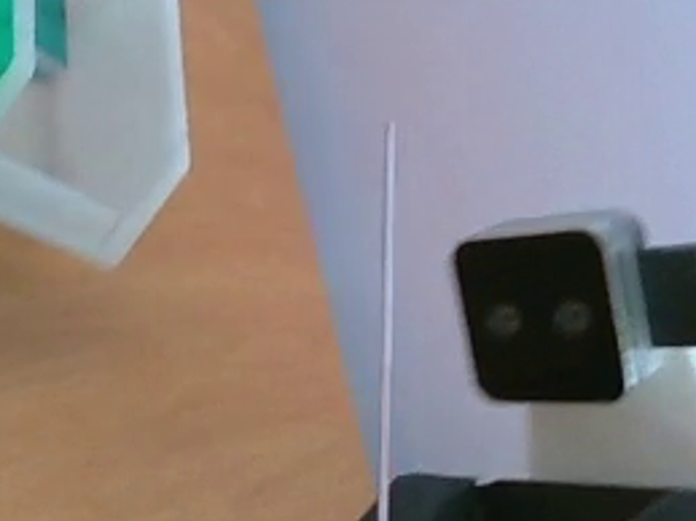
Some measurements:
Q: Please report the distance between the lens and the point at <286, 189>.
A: approx. 79.9 cm
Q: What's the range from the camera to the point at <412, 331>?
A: approx. 81.6 cm
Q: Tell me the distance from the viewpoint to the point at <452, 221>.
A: approx. 80.8 cm
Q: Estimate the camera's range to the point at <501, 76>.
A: approx. 79.9 cm
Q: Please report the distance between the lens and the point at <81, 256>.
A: approx. 55.3 cm
